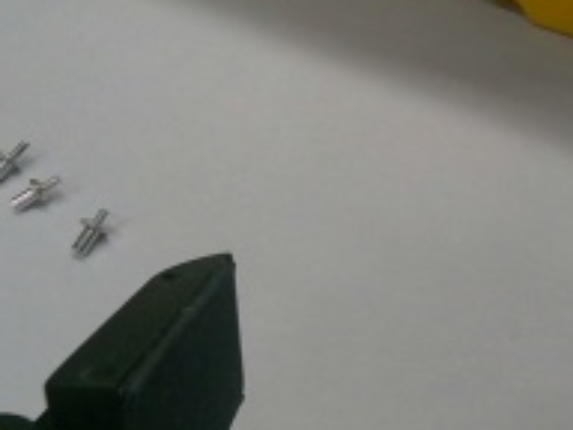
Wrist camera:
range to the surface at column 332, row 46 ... 29 cm.
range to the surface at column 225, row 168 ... 25 cm.
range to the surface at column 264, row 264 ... 21 cm.
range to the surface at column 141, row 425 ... 7 cm.
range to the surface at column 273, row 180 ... 24 cm.
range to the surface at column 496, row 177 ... 22 cm.
